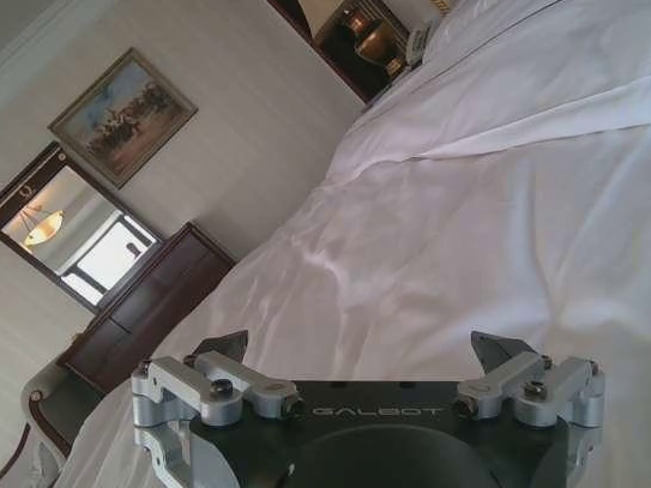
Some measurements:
The z-distance from the camera to the surface at (290, 44) is 3.44 m.
Measured from the camera, the surface at (255, 241) is 3.50 m away.
Looking at the surface at (474, 52) and the surface at (115, 337), the one further back is the surface at (115, 337).
In camera coordinates, the surface at (393, 35) has a depth of 2.28 m.
